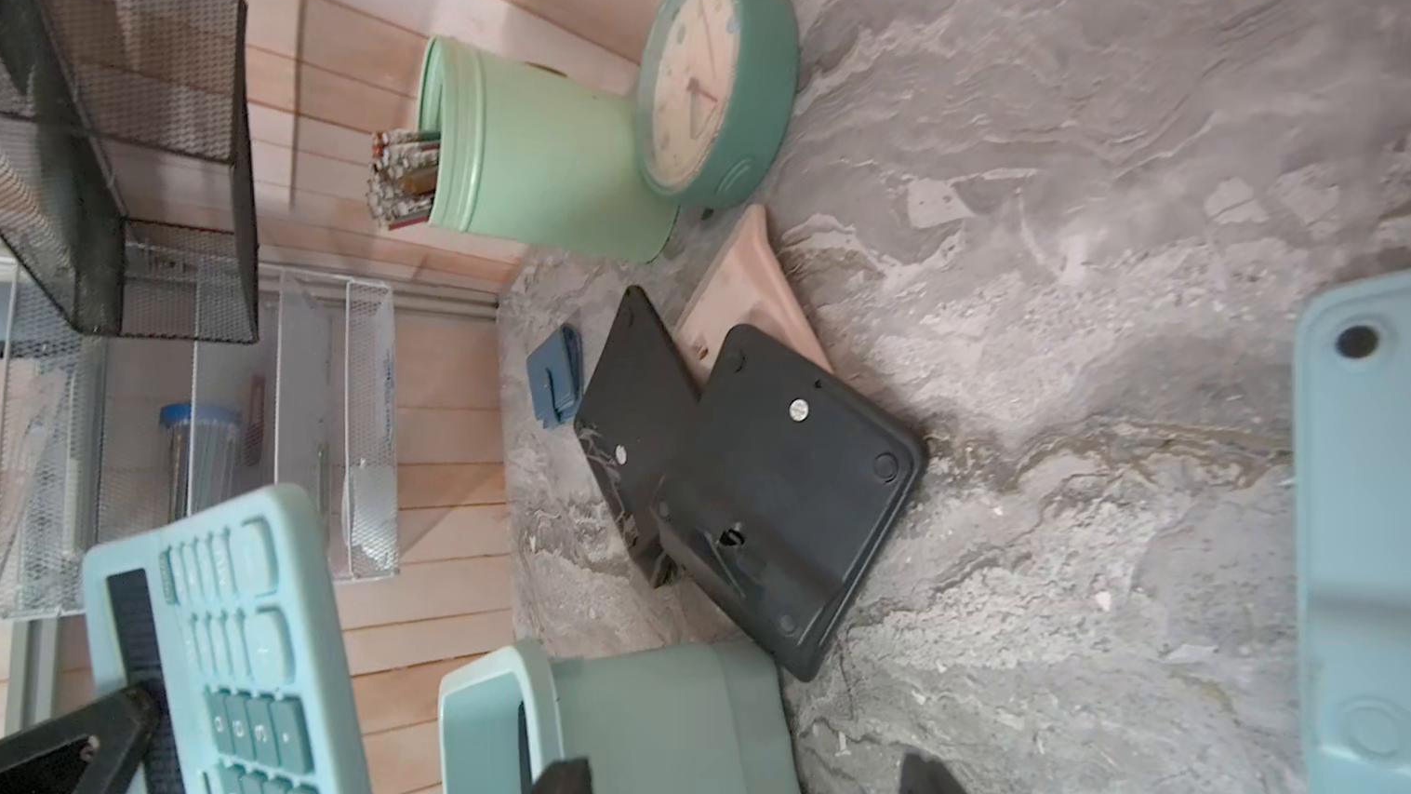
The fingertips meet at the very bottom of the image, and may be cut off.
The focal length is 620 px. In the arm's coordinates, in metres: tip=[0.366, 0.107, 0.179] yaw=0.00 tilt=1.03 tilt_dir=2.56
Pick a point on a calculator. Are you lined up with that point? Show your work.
Calculator: at (211, 609)
Going straight down, the gripper lands at: (1198, 624)
Error right in the image ≈ -0.163 m
Error up in the image ≈ 0.005 m
Image right, in the arm's axes = (cos(yaw), sin(yaw)) = (cos(0.00), sin(0.00)) = (1.000, 0.000)
Image up, in the arm's axes = (-sin(yaw), cos(yaw)) = (0.000, 1.000)
Move = error right * image right + error up * image up = -0.163 * (1.000, 0.000) + 0.005 * (0.000, 1.000) = (-0.163, 0.005) m
Goal = tip + move = (0.366, 0.107) + (-0.163, 0.005) = (0.203, 0.112) m
Distance to move = sqrt((-0.163)^2 + 0.005^2) = 0.163 m
Lined up (within 0.02 m)? 0.163 >= 0.02, so no
